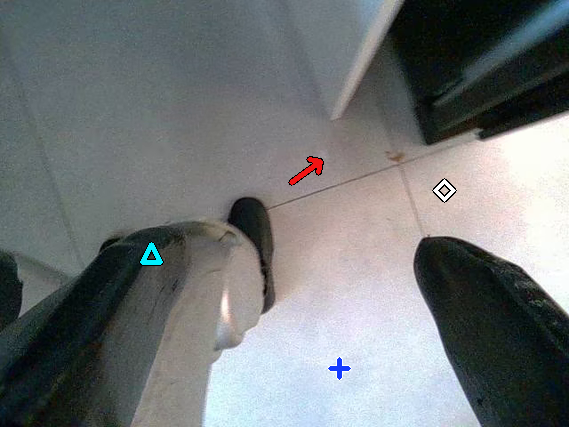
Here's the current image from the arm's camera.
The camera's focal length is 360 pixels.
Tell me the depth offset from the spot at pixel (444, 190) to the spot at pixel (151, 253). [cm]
-51.1 cm.
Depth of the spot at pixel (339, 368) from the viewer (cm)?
59.9 cm.
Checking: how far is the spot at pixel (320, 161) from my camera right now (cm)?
59.0 cm.
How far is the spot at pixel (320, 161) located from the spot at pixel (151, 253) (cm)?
52.9 cm.
